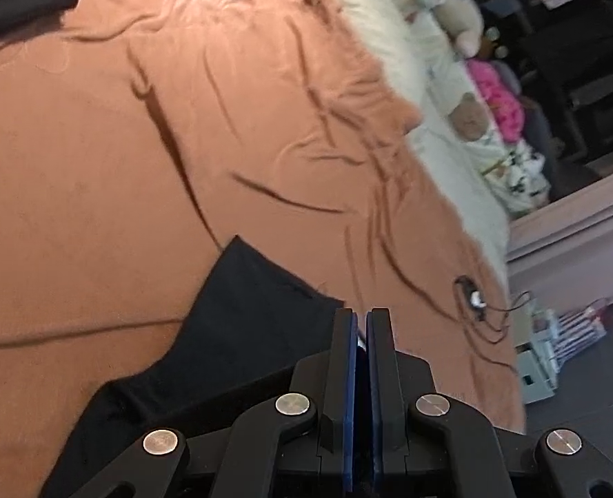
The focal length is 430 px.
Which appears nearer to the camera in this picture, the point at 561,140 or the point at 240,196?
the point at 240,196

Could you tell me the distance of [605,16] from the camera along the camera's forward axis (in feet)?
4.473

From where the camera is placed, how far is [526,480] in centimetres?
6.1

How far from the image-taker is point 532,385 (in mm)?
1747

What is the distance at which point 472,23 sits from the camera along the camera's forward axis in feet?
4.790

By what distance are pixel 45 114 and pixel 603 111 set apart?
2.637m

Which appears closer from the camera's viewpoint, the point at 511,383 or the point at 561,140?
the point at 511,383

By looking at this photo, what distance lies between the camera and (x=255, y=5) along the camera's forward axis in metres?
0.651

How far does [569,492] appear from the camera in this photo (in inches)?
1.95

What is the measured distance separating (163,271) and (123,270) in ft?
0.139

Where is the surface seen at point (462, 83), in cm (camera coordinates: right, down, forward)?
(64.4, -69.0, 159.0)

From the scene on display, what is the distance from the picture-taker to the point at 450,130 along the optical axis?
1601 mm

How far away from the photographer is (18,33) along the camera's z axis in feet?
0.889

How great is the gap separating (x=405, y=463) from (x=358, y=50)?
39.82 inches

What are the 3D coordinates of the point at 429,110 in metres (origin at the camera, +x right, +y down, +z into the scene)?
(0.433, -0.491, 1.409)

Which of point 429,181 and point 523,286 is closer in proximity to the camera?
point 429,181

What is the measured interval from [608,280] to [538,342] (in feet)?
1.671

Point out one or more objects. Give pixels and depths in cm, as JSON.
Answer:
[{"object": "orange-brown sheet", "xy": [45, 173], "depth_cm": 28.5}, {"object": "black t-shirt", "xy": [245, 324], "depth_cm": 39.9}]
